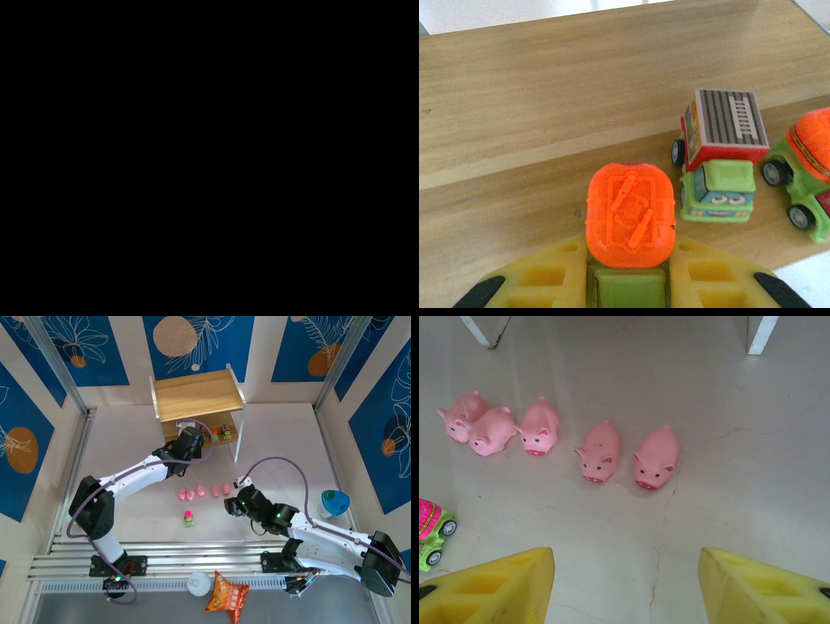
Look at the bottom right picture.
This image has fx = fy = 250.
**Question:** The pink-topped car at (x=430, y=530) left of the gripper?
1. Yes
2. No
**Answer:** 1. Yes

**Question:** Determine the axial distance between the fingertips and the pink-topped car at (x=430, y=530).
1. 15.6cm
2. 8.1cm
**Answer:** 2. 8.1cm

